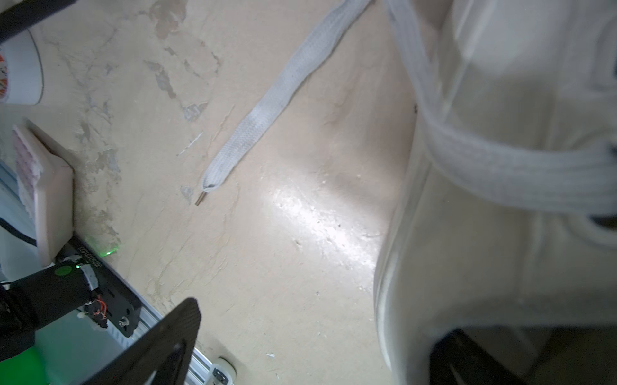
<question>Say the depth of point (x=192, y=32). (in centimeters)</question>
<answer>16.3 centimeters, roughly.</answer>
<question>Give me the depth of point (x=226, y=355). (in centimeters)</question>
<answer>Its depth is about 24.1 centimeters.</answer>
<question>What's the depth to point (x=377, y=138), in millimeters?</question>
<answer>131 millimeters from the camera.</answer>
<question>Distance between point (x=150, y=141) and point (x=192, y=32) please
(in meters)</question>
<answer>Somewhere around 0.103 meters.</answer>
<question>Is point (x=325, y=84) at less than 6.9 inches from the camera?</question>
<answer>yes</answer>
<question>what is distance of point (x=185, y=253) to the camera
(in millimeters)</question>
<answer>Roughly 227 millimeters.</answer>
